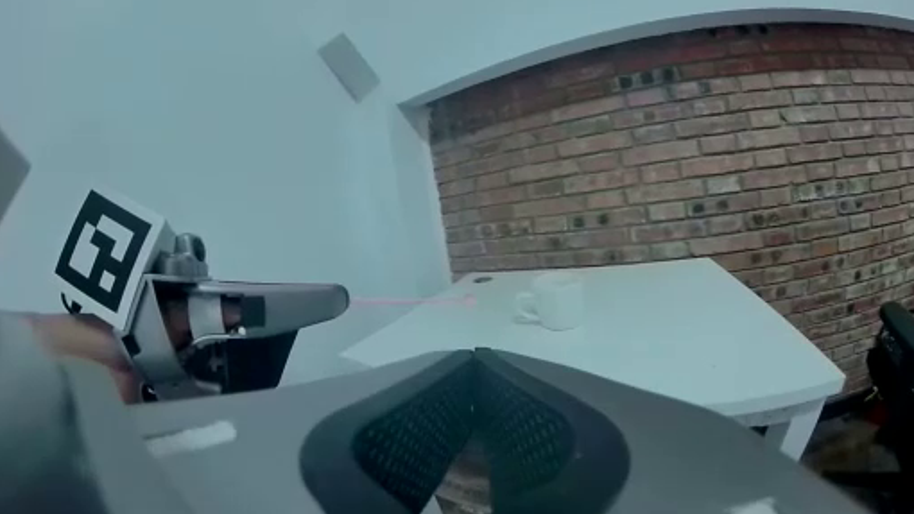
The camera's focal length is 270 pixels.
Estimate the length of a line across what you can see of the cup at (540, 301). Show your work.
True span: about 12.8 cm
Edge pixels: (517, 301), (583, 301)
Span in pixels = 583 - 517 = 66 px
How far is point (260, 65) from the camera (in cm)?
61.6
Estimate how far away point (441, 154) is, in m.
1.048
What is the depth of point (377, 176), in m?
0.928
